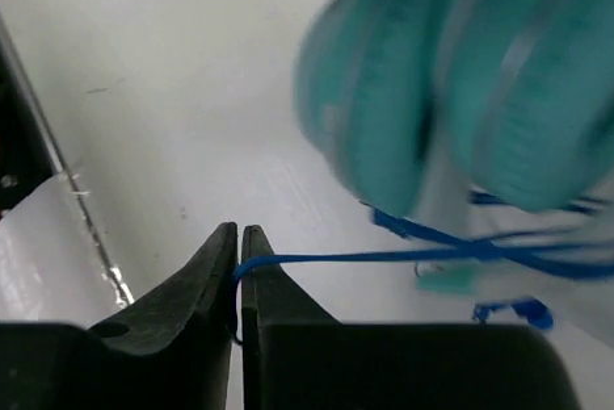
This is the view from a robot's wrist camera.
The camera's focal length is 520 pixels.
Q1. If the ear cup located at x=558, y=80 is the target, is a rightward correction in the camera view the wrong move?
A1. No.

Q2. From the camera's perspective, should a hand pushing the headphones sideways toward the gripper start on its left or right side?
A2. Right.

